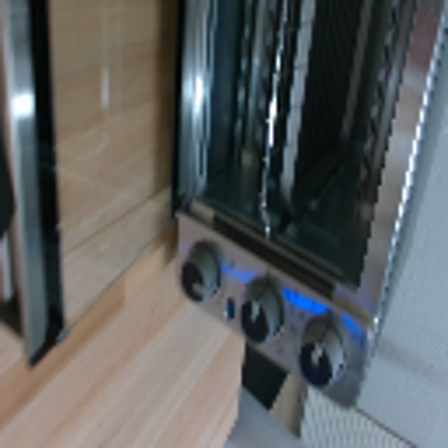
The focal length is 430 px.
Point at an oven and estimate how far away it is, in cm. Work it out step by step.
Position in the image: (302, 124)
Edge pixels: (172, 192), (403, 203)
Span in the image = √((403 − 172)² + (203 − 192)²) = 231 px
Actual span ≈ 20.4 cm
Distance from the camera = focal length × actual span / span in the image = 430 × 20.4 / 231 = 38.0 cm
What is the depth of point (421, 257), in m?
0.91
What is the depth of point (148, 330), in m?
0.45
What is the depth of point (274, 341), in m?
0.40
